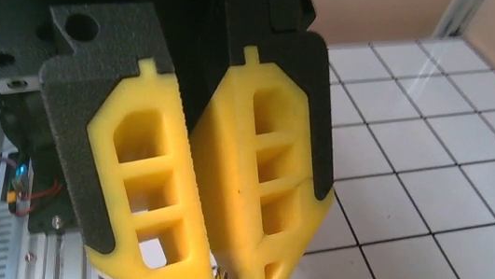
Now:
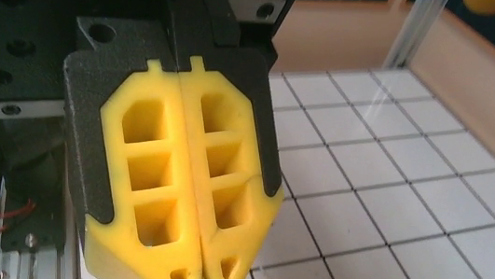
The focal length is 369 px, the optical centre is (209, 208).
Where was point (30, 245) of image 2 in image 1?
[56, 227]
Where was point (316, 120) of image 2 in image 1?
[356, 97]
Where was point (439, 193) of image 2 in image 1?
[493, 177]
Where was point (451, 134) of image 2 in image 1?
out of view
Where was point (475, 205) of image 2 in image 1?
out of view
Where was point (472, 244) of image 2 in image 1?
out of view
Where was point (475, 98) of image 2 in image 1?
out of view
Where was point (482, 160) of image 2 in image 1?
out of view
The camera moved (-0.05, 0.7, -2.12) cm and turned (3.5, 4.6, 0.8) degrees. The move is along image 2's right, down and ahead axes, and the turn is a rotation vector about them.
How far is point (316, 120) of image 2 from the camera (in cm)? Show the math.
Same point in image 1: (356, 97)
Lens distortion: small
With the camera's turn undone = (356, 97) rotated by (-3.5, -4.6, -0.8) degrees = (319, 122)
Parallax in x = 319 - 316 = 3 px, too small to triangulate
Estimated depth: about 65.1 cm
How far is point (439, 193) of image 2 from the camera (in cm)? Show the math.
Same point in image 1: (493, 177)
Lens distortion: small
With the camera's turn undone = (493, 177) rotated by (-3.5, -4.6, -0.8) degrees = (447, 197)
Parallax in x = 447 - 439 = 8 px, too small to triangulate
Estimated depth: about 57.1 cm
